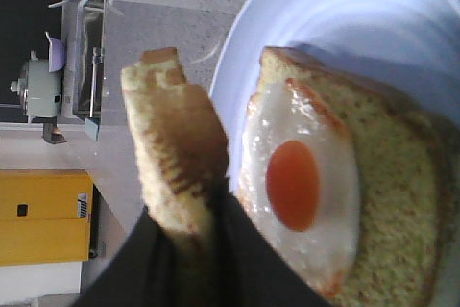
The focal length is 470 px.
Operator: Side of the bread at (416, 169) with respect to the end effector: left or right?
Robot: Right
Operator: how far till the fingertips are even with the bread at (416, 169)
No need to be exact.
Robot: 2 inches
